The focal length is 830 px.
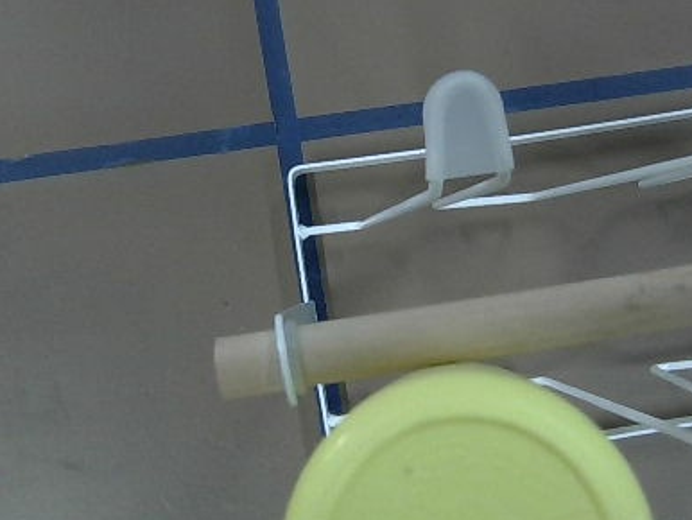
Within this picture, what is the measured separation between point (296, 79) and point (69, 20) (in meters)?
0.10

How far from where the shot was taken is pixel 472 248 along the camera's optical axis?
1.150 feet

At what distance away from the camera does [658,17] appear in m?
0.35

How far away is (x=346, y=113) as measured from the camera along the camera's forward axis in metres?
0.35

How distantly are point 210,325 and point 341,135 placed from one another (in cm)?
9.7

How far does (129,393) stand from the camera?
35.2 centimetres

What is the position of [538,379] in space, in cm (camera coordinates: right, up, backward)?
(8.1, -5.0, -34.6)

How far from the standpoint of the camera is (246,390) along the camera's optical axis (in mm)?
178

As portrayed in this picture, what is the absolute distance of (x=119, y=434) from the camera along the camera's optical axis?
35.1 cm

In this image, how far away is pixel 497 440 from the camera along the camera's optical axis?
0.452 feet

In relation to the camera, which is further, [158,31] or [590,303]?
[158,31]

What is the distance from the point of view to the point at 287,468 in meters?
0.35

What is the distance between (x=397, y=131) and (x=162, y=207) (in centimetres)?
10.3

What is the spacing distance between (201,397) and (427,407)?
8.93 inches

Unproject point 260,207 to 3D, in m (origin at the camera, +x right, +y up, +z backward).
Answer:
(-0.036, 0.022, -0.354)

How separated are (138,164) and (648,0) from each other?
22.9cm

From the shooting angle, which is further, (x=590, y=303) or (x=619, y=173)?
(x=619, y=173)

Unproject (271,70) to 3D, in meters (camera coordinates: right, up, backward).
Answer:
(-0.031, 0.080, -0.356)

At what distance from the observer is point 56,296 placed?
35.4 cm

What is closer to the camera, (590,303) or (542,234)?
(590,303)

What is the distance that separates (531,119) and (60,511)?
10.07 inches
